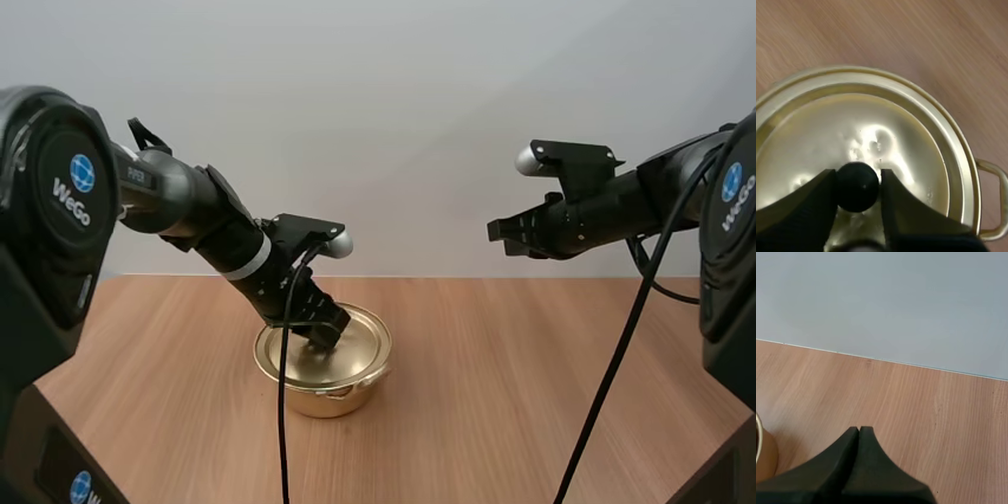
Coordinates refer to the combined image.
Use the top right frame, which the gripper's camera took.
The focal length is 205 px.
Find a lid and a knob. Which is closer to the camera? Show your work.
Lid: at (882, 131), depth ≈ 14.3 cm
Knob: at (858, 181), depth ≈ 11.6 cm
Compare the depths: 11.6 < 14.3
Closer: knob
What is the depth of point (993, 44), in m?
0.27
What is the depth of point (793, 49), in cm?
21.8
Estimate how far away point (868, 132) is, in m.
0.14
